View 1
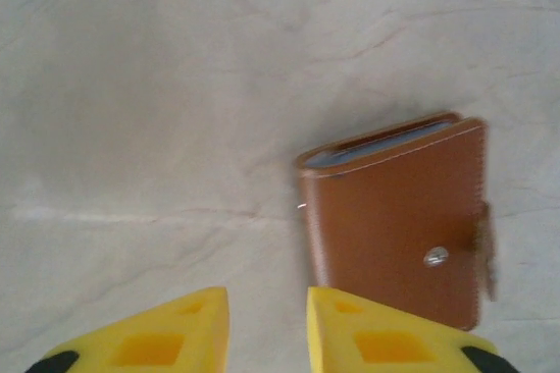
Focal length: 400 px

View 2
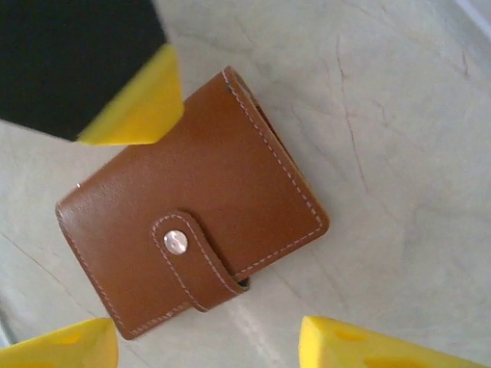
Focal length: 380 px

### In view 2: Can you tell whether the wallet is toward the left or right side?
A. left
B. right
A

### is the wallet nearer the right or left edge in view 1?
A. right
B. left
A

